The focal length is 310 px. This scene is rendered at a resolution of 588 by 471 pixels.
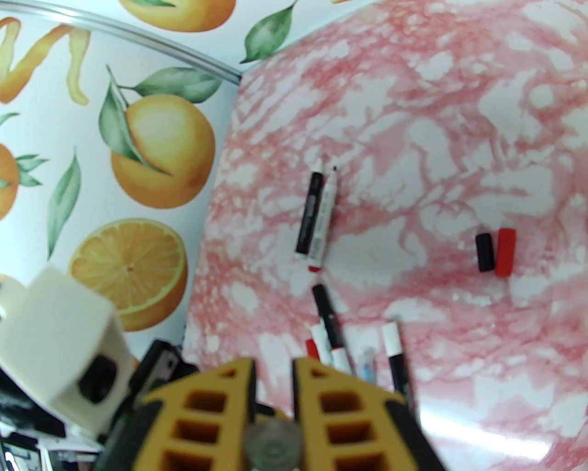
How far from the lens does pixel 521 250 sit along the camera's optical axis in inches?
7.19

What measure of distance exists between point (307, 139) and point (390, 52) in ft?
0.585

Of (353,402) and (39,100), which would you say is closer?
(353,402)

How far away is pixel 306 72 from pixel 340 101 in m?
0.125

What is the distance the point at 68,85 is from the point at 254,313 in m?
0.636

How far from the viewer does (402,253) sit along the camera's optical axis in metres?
0.280

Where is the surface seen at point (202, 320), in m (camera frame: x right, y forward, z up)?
(-0.146, 0.576, -0.195)

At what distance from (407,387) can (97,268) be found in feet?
2.102

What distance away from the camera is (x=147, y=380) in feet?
0.420

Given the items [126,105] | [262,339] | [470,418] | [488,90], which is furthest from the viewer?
[126,105]

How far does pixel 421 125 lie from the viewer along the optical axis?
0.942ft

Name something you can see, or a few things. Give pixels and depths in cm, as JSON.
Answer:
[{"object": "black cap", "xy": [485, 252], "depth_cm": 20.2}, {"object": "loose red cap", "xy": [505, 252], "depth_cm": 18.5}]

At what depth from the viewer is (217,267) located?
0.569 metres

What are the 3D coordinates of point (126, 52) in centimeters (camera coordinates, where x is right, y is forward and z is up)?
(-36.6, 59.1, 41.2)

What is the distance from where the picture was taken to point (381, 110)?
335 mm

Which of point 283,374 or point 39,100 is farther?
point 39,100

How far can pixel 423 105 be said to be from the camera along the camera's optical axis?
0.287 meters

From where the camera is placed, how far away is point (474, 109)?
23.5 centimetres
